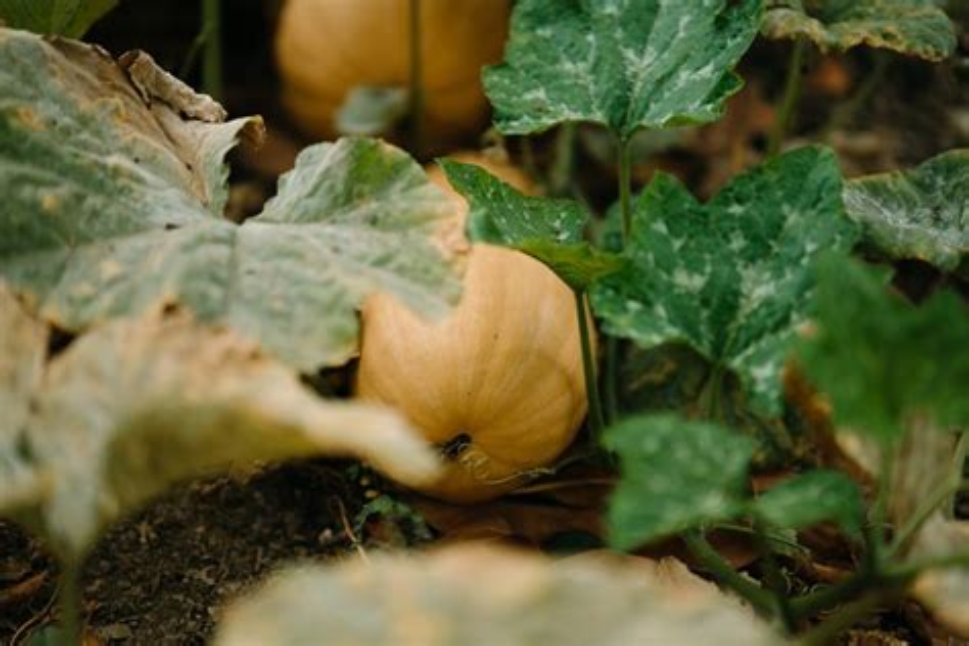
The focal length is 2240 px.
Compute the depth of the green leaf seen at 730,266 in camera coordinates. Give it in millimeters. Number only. 1288
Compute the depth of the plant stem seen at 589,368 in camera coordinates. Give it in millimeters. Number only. 1396
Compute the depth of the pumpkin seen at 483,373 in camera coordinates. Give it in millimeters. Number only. 1423
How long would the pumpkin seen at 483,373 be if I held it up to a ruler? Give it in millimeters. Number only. 221
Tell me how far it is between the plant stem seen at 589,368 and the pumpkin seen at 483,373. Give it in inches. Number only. 2.8
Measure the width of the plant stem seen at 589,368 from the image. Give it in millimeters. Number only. 6
